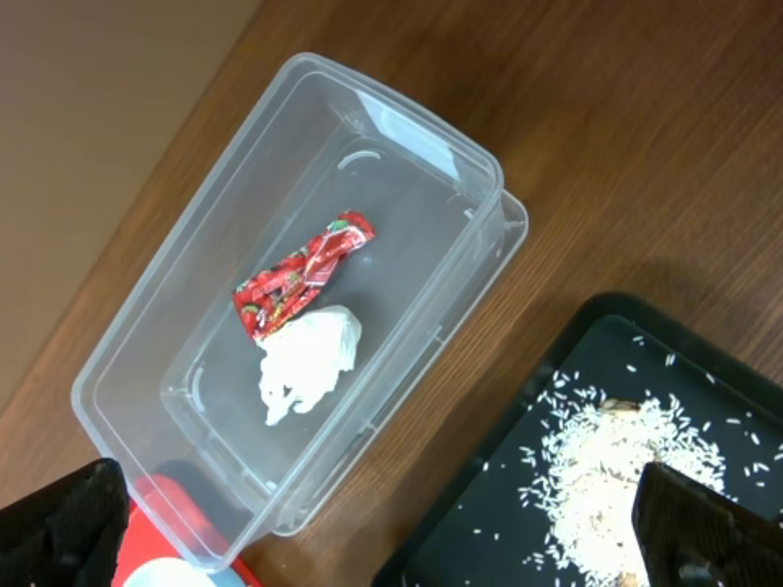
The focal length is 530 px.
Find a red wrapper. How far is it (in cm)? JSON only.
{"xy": [278, 292], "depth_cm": 43.7}
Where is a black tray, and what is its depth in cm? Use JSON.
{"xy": [619, 335], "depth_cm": 35.6}
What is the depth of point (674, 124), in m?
0.365
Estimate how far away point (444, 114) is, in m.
0.431
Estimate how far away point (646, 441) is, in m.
0.343
